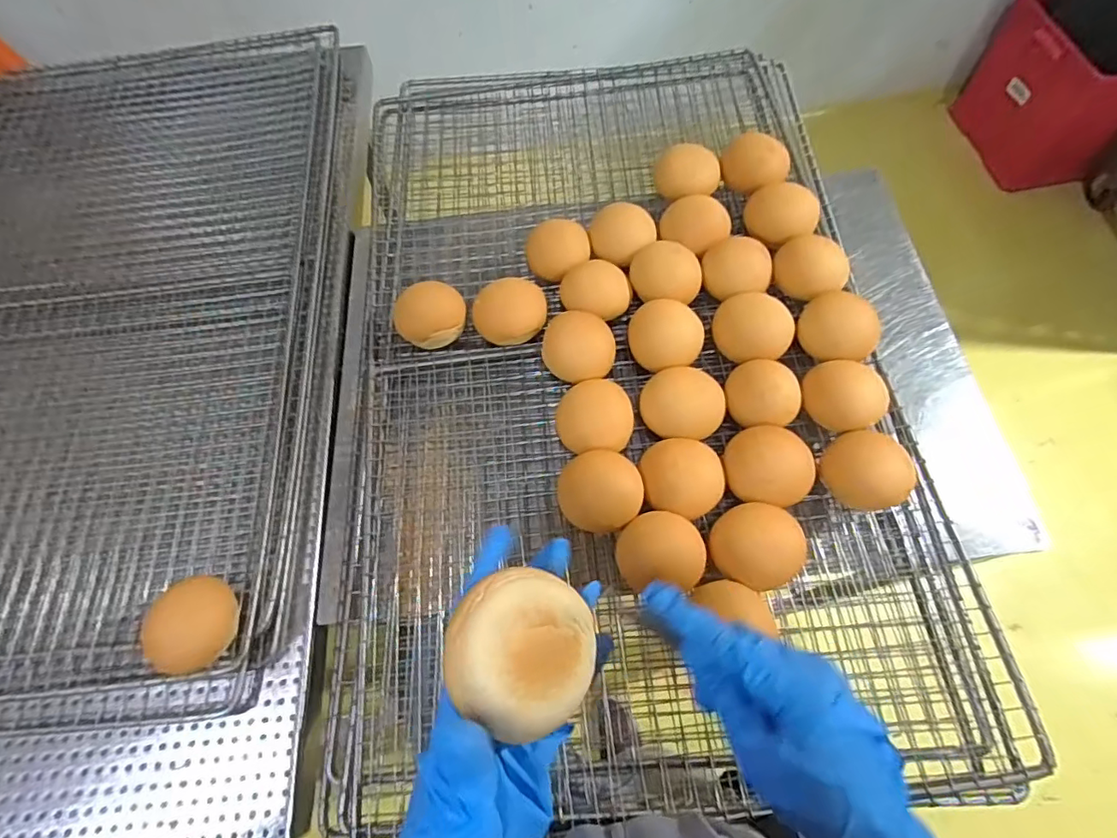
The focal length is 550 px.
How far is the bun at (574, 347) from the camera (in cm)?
58.5
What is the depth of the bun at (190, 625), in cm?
49.1
